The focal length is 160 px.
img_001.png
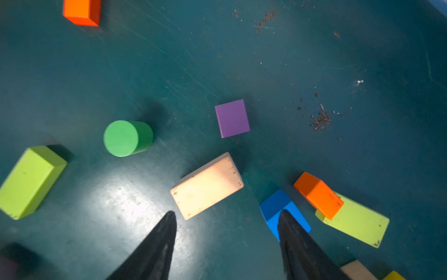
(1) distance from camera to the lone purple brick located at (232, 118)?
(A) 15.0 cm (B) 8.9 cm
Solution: (A)
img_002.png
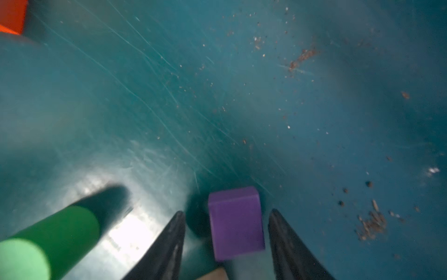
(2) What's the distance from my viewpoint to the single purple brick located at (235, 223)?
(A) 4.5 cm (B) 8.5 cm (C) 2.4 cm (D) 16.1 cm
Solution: (B)
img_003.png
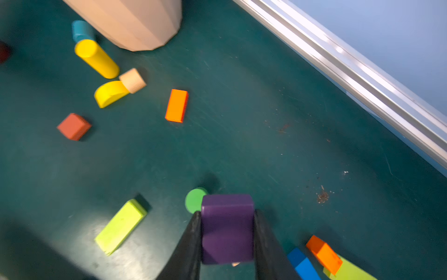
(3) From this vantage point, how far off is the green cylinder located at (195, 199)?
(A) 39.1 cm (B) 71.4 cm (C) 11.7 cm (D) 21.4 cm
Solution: (D)
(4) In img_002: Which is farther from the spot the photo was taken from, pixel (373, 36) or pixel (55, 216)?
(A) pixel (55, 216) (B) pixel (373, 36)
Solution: (B)
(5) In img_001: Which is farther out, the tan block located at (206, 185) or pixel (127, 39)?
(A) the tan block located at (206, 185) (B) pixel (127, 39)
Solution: (B)
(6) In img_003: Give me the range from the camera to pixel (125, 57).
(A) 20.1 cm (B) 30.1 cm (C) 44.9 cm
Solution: (B)
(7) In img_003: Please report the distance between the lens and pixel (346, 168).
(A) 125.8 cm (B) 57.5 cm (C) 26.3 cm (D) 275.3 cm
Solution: (C)
